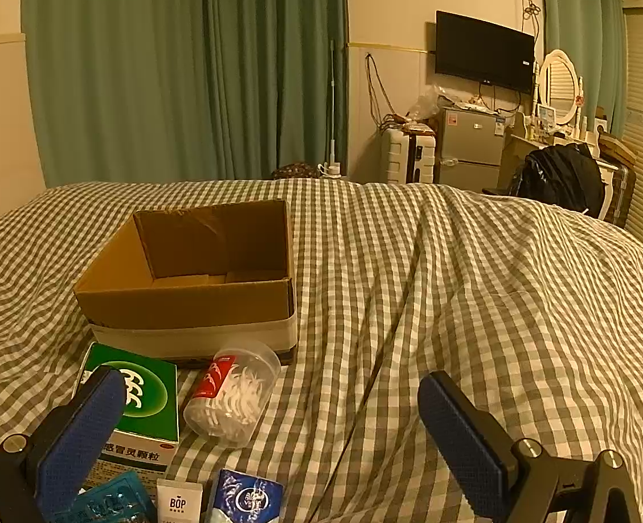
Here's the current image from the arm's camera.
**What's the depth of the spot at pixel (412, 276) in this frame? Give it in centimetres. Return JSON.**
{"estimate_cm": 47.2}

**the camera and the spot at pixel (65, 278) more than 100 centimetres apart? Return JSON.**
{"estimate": false}

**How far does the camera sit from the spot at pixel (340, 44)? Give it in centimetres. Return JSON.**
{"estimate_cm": 196.3}

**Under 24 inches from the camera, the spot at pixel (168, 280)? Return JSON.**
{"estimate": true}

